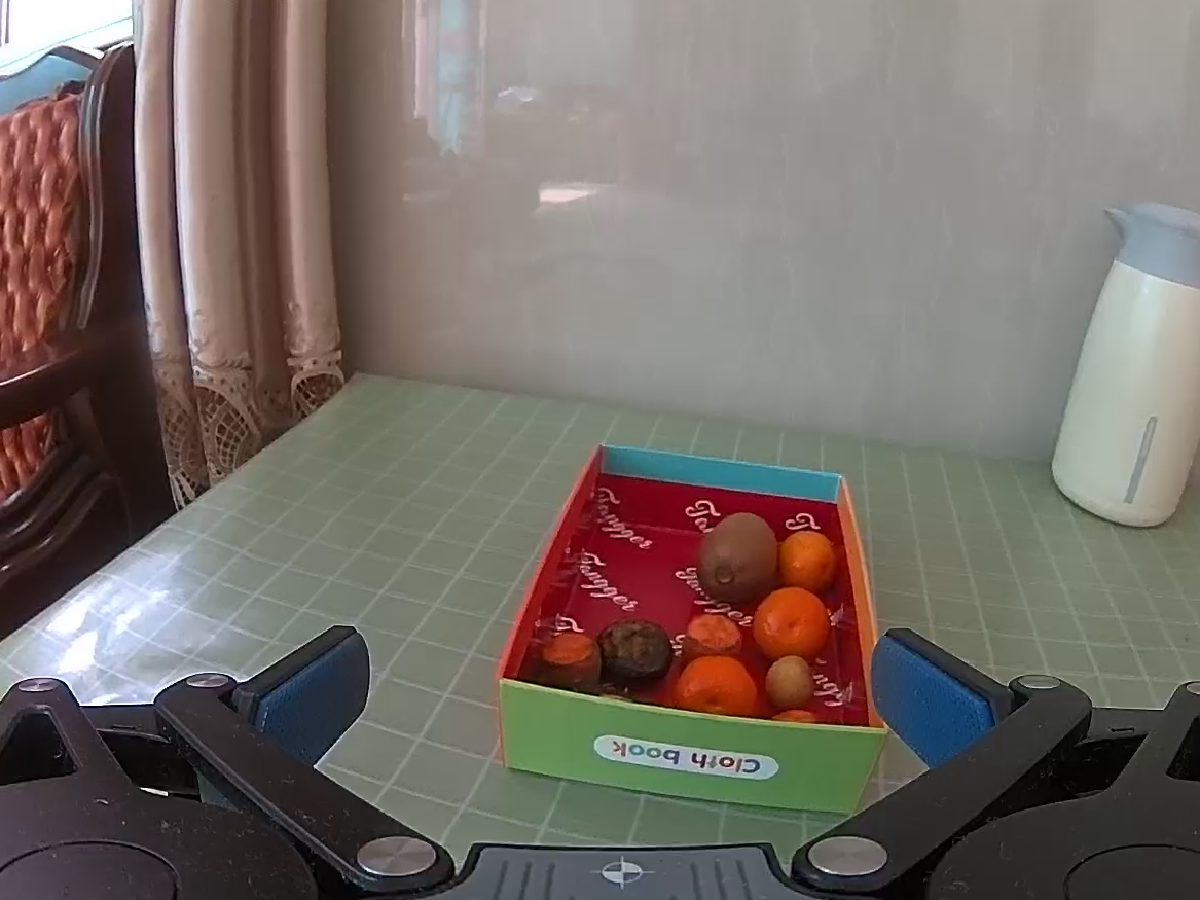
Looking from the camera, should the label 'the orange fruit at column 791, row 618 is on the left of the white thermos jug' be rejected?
no

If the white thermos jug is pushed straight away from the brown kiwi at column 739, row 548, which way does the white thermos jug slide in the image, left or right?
right

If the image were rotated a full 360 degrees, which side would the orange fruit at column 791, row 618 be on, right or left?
right

